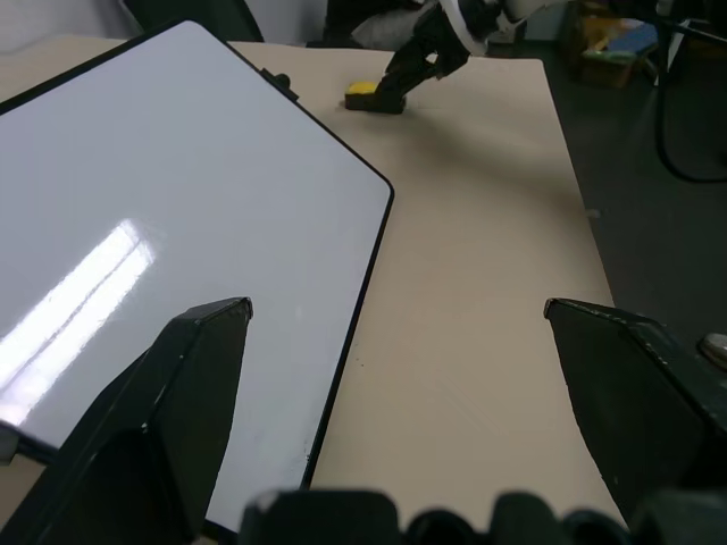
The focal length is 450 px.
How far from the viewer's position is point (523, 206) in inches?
15.52

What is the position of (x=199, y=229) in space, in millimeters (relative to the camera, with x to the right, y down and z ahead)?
(-93, -25, 253)

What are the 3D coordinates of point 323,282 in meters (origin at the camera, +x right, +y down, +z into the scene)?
(-0.027, 0.005, 0.299)

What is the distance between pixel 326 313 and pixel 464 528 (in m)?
0.236

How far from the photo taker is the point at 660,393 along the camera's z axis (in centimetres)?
6.5

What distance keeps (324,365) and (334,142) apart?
216 mm

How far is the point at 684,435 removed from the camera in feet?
0.200

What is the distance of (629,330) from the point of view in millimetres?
73

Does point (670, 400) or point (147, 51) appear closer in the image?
point (670, 400)

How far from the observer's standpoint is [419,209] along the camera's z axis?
393 millimetres

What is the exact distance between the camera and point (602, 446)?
0.079 m

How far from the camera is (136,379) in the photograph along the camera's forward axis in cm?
6.3

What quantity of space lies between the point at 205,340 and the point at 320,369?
19.2 cm

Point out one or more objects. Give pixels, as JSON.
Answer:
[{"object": "eraser", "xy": [373, 91]}]

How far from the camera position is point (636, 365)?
0.070 metres

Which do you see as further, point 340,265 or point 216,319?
point 340,265

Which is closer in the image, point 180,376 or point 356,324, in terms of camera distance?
point 180,376

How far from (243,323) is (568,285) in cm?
28.2
